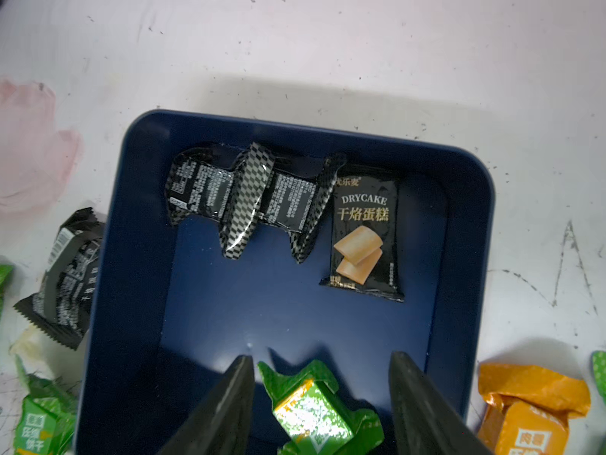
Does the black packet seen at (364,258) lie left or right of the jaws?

right

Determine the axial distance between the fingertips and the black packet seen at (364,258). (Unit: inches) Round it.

~3 inches

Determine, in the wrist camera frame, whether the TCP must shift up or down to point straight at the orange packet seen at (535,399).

down

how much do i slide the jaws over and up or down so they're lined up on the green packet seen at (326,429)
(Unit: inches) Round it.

0 inches right, 3 inches down

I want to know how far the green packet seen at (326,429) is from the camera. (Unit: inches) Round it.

~6 inches

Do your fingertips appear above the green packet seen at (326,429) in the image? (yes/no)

yes

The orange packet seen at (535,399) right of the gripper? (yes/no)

yes

